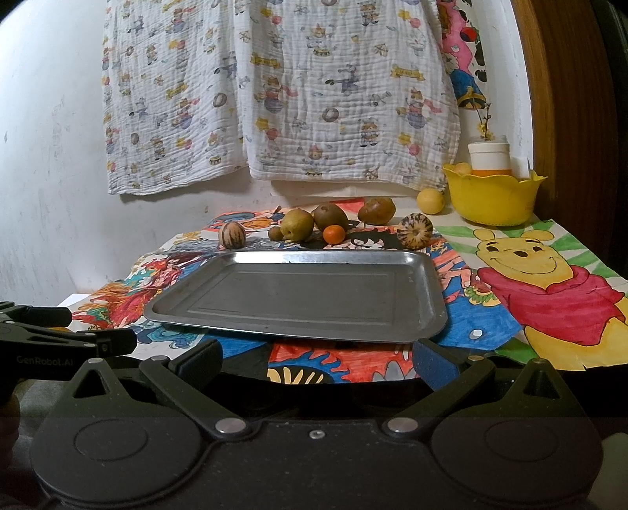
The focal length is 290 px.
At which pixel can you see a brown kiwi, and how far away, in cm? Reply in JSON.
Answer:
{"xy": [329, 215], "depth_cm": 46.6}

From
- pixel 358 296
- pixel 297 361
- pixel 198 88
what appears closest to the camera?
pixel 297 361

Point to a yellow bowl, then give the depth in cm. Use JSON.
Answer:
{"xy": [492, 200], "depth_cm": 42.0}

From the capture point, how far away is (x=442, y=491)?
35 mm

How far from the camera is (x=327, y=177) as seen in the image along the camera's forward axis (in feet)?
2.017

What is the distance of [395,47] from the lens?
466 mm

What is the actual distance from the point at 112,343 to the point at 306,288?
0.722 feet

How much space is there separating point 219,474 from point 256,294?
0.296m

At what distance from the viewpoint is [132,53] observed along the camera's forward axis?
54.1 cm

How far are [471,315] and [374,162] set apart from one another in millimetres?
460

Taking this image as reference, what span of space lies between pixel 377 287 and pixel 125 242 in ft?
2.936

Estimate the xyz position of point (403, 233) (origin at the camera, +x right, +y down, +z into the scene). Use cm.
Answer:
(11.9, -5.3, 39.9)

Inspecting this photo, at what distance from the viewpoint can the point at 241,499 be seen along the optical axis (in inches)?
1.39

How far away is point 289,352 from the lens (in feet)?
0.752

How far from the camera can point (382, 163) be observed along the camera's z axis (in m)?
0.585

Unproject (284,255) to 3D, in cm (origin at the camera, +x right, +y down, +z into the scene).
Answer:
(-4.8, -2.1, 41.3)

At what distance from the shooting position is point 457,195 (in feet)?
1.585

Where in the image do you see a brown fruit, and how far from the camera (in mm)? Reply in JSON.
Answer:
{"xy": [376, 211], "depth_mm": 521}

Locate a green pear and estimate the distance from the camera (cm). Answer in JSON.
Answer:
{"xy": [298, 224], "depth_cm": 46.8}

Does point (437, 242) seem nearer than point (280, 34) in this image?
Yes

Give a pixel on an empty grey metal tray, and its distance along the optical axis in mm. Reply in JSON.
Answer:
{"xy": [427, 275], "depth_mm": 296}

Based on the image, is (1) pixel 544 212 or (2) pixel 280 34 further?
(2) pixel 280 34

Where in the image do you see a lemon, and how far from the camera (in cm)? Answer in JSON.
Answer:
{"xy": [430, 201], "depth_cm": 56.1}
